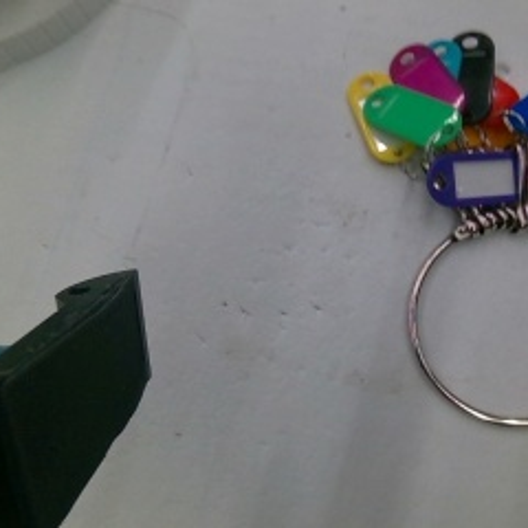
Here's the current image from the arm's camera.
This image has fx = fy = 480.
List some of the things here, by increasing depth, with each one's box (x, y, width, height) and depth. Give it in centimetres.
1. colorful plastic key tag: [427, 150, 92, 57], 19.6 cm
2. colorful plastic key tag: [363, 86, 99, 61], 20.3 cm
3. colorful plastic key tag: [453, 31, 42, 92], 20.7 cm
4. colorful plastic key tag: [447, 123, 72, 29], 20.8 cm
5. colorful plastic key tag: [482, 77, 37, 53], 21.0 cm
6. colorful plastic key tag: [345, 73, 71, 90], 21.1 cm
7. colorful plastic key tag: [429, 40, 33, 39], 21.5 cm
8. colorful plastic key tag: [389, 44, 75, 64], 21.6 cm

